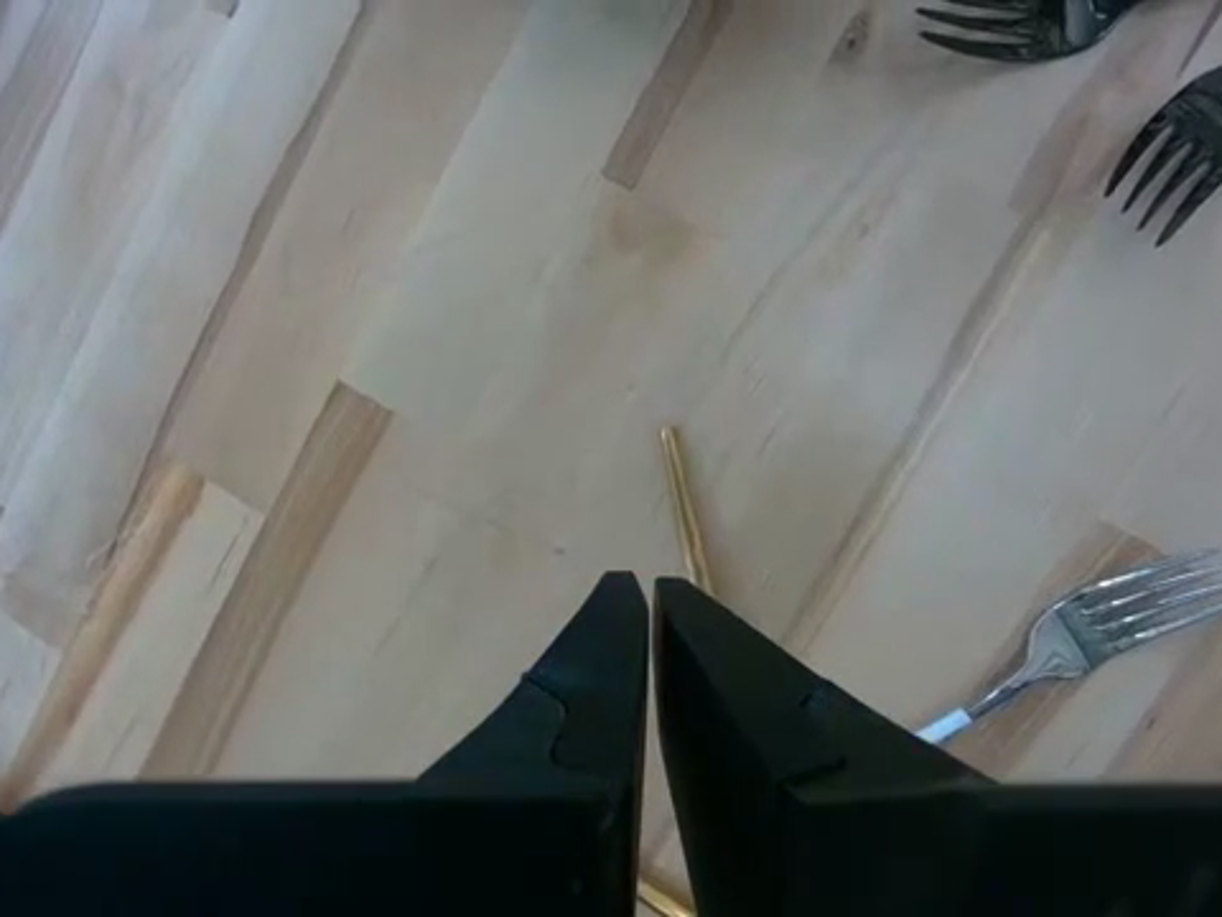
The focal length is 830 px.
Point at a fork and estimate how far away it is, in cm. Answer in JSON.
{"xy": [1157, 599], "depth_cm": 23.6}
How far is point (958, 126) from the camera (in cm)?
23.6
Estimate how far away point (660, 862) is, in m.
0.263
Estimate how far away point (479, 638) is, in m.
0.267
